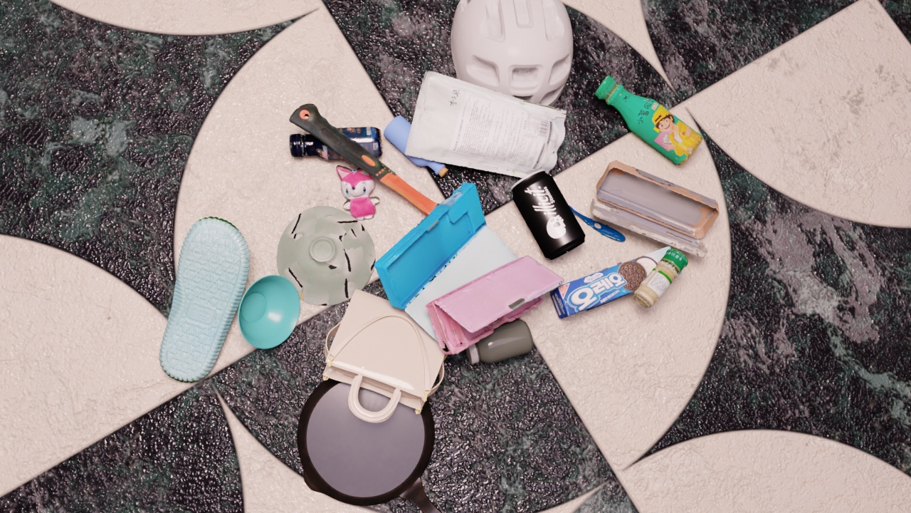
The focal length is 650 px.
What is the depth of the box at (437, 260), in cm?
109.0
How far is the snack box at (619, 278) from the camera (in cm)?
114.8
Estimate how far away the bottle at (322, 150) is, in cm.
115.0
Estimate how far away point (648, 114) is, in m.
1.176
